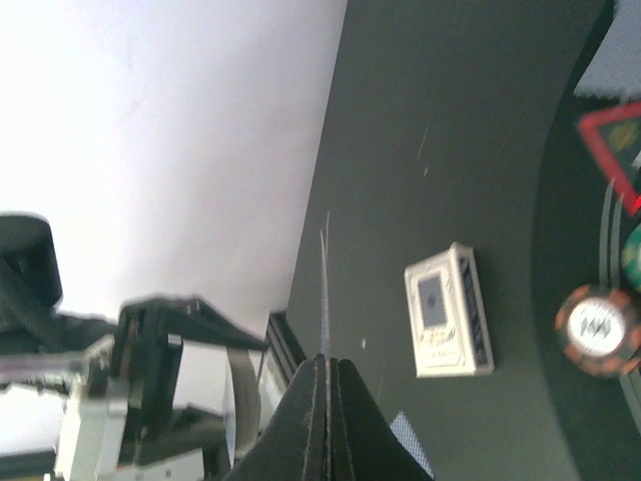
What's the camera's distance to the spot at pixel (104, 233)?
Around 62.0 cm.

Quick one: how much further out is the spot at pixel (504, 408) than the spot at pixel (112, 382)?
Something like 4.7 cm.

How much depth separates the spot at pixel (203, 334) from the spot at pixel (30, 91)?
Depth difference is 24.9 cm.

i need the depth for the spot at pixel (538, 278)
I'd estimate 24.6 cm.

the depth at the spot at pixel (535, 185)?
It's 25.3 cm away.

What is the true 3D distance from the spot at pixel (203, 334) to the spot at pixel (538, 278)?
22.5 cm

I need the actual distance from the spot at pixel (535, 185) to the spot at pixel (104, 233), not the on-screen one.
They're about 60.4 cm apart.

